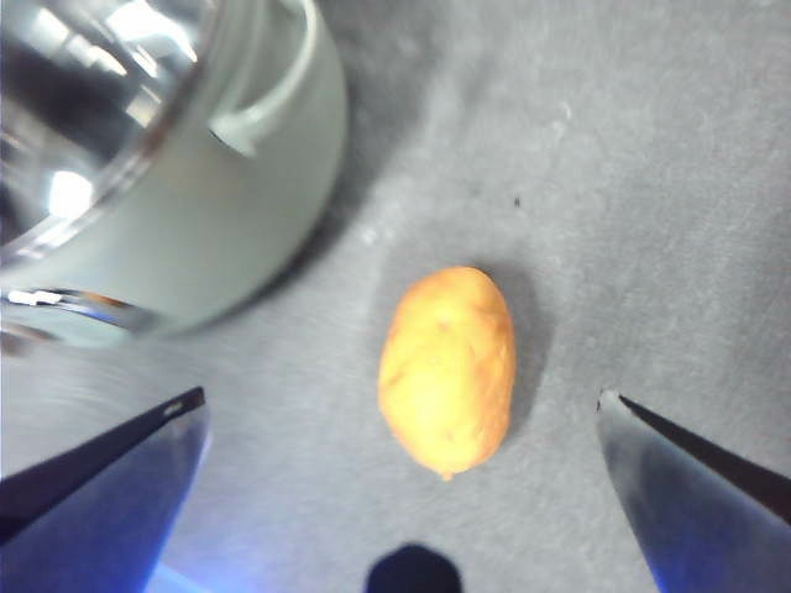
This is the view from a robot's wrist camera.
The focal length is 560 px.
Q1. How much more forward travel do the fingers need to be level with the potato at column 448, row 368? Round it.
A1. About 0.09 meters along the axis.

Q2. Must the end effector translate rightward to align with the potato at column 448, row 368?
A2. Yes.

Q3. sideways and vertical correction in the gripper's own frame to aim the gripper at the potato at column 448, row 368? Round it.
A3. Move 0.02 meters right and 0.04 meters down.

